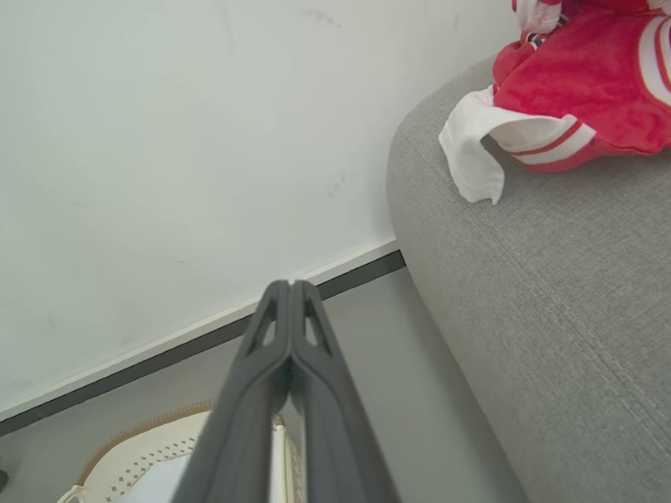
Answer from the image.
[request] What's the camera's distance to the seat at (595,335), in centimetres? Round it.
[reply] 20 centimetres.
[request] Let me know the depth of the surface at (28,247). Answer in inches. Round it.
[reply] 23 inches.
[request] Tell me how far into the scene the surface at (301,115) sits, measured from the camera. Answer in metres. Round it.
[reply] 0.56 metres.
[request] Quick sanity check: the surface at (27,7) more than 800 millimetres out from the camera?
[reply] No.
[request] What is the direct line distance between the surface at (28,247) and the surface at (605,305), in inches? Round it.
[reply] 29 inches.
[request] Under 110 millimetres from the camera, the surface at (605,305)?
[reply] No.
